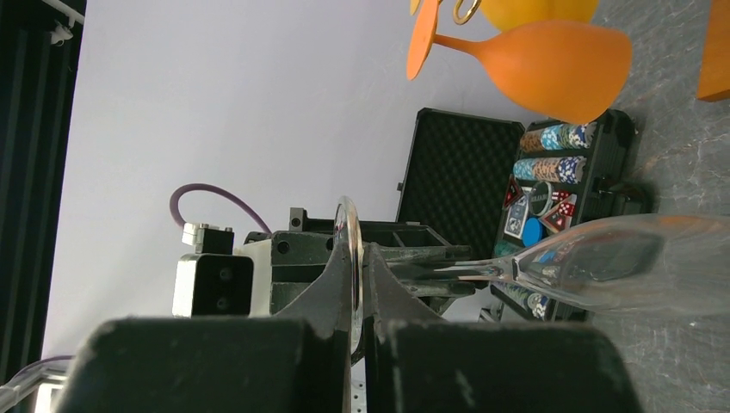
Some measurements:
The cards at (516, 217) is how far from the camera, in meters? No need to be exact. 0.66 meters or so.
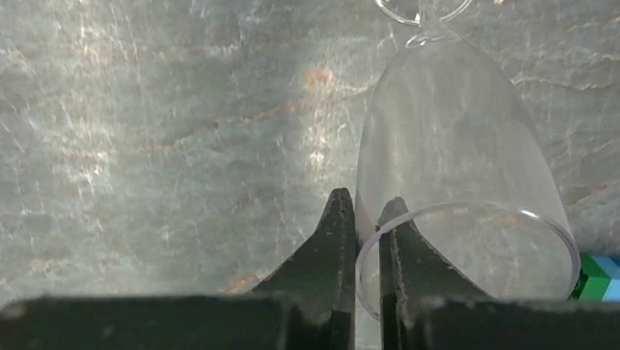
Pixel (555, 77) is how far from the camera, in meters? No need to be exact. 0.33 meters or so.
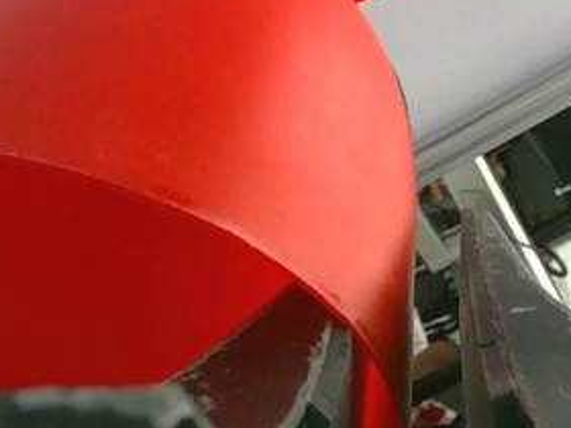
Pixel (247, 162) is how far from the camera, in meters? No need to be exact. 0.11 meters or so.
